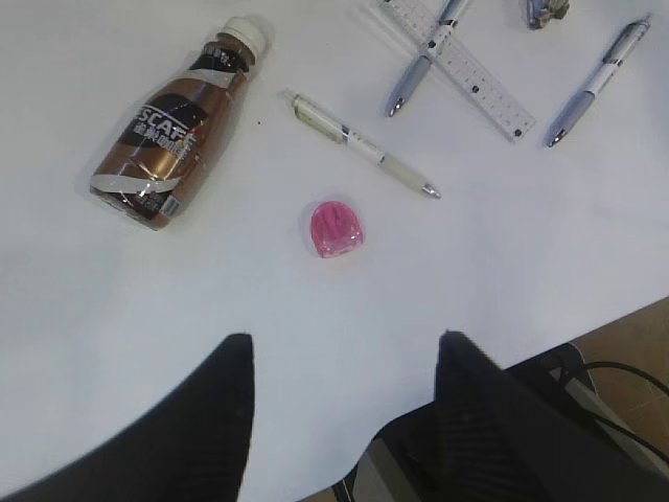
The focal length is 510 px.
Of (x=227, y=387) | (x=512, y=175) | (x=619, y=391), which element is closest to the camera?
(x=227, y=387)

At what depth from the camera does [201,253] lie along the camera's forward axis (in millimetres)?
395

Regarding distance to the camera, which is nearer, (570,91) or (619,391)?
(570,91)

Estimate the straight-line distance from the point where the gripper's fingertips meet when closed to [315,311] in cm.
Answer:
27.7

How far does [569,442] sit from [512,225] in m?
0.357

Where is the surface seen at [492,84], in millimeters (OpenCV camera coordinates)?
(129, -122, 423)

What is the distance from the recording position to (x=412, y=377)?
0.395 metres

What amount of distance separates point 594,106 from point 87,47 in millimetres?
411

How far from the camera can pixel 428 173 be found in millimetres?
413

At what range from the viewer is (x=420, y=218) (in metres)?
0.409

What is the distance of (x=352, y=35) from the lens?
16.65 inches

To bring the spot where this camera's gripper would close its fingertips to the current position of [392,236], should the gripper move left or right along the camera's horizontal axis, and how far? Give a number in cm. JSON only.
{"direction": "right", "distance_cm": 4.3}

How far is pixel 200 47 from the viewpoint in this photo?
413 millimetres

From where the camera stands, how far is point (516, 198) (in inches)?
16.39

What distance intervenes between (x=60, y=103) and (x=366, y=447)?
351mm

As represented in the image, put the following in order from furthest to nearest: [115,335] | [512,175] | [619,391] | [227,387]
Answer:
1. [619,391]
2. [512,175]
3. [115,335]
4. [227,387]

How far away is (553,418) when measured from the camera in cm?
8.2

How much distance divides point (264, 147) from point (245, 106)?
0.037 meters

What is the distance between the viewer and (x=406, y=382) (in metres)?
0.394

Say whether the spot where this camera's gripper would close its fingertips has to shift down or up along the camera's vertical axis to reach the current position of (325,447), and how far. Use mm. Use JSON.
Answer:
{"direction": "down", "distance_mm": 127}

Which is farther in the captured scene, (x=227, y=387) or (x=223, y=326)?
(x=223, y=326)

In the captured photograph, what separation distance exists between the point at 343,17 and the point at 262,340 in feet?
0.878

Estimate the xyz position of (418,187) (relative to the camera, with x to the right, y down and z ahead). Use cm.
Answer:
(6.5, -3.6, 40.5)

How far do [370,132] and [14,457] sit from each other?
356 mm

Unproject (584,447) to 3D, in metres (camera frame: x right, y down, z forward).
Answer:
(0.035, 0.030, 0.074)

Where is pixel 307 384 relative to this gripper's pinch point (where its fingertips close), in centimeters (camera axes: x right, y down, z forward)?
(-2.3, 8.2, 26.8)

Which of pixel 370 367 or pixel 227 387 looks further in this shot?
pixel 370 367
